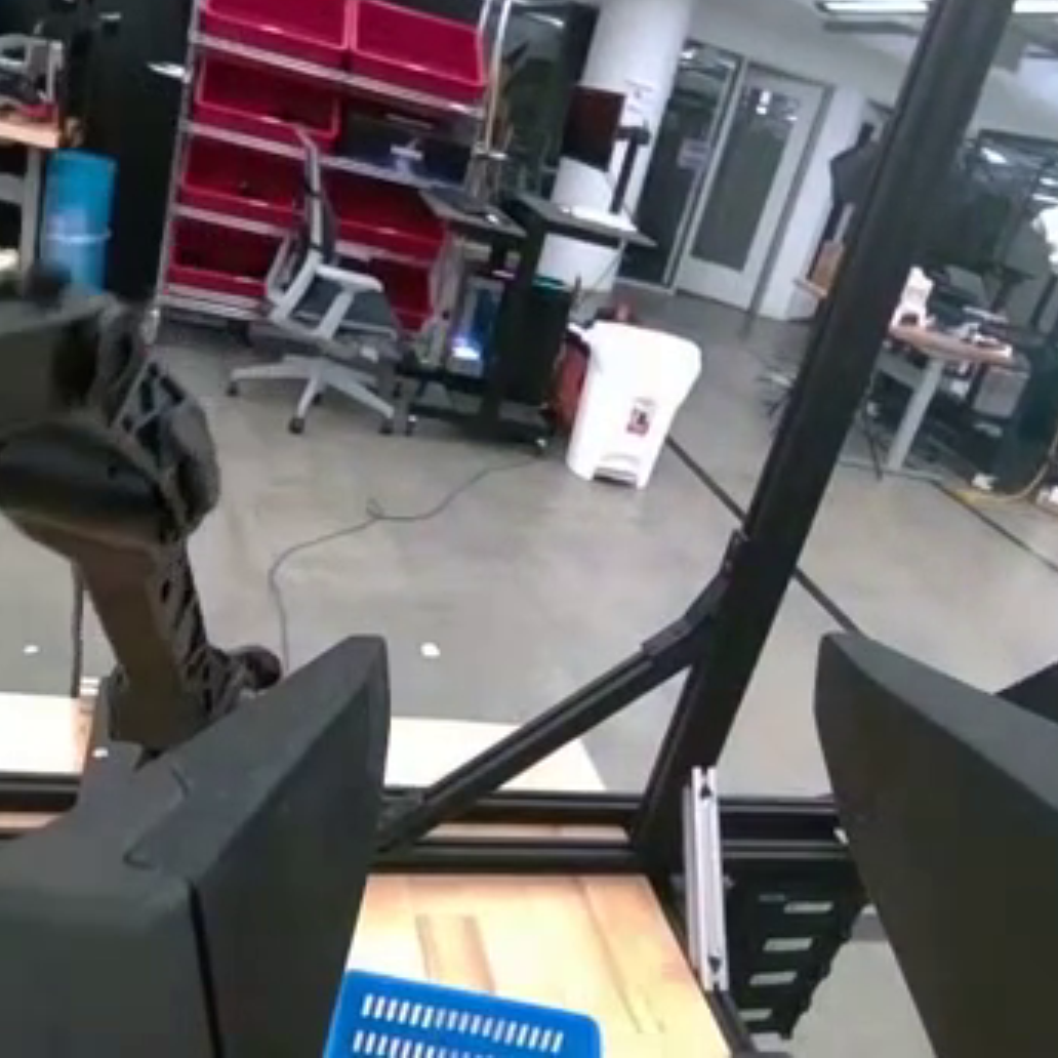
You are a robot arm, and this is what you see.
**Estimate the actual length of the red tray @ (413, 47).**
It measures roughly 0.53 m.

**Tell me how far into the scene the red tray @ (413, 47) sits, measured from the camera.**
I'd estimate 3.92 m.

